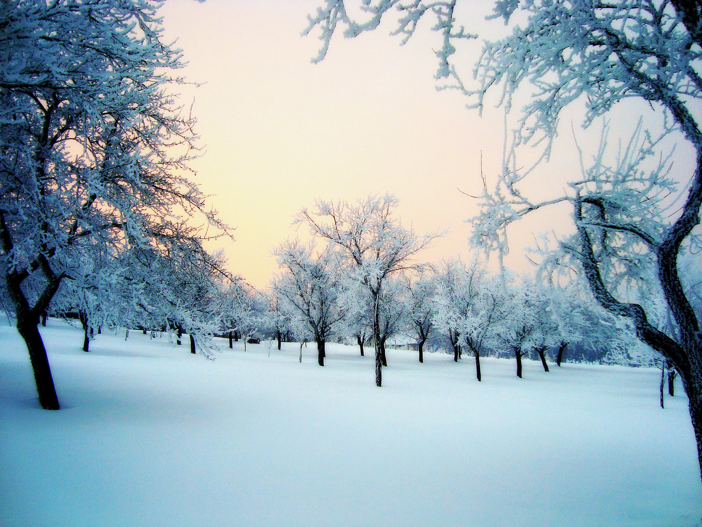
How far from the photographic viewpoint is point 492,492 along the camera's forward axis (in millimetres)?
4742

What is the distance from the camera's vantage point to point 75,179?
476 cm

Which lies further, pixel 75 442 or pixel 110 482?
pixel 75 442

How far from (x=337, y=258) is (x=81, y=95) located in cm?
1245

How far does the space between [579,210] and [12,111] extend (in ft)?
22.3

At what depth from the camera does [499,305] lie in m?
22.6

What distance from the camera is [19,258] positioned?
228 inches

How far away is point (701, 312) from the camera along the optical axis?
11133 millimetres

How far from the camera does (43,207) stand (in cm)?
481

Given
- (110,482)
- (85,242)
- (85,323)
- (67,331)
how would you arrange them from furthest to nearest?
(67,331), (85,323), (85,242), (110,482)

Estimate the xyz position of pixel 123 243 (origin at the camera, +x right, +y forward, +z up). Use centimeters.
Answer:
(-467, 630, 42)

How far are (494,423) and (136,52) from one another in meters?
11.5

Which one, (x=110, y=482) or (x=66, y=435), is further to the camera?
(x=66, y=435)

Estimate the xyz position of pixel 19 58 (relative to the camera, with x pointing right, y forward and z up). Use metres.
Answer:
(-3.10, 2.87, 1.92)

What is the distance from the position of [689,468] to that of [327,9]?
10745 millimetres

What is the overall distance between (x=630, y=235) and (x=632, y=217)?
11.7 inches

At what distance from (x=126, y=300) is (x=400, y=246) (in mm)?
11025

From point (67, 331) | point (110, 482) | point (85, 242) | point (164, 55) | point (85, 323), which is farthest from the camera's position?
point (67, 331)

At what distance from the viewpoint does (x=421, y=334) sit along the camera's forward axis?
1257 inches

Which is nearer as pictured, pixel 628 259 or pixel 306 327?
pixel 628 259

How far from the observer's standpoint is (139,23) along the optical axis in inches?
165

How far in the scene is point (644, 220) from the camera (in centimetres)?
413

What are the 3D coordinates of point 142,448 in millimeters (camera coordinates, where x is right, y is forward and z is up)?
(-3366, 4961, -2983)
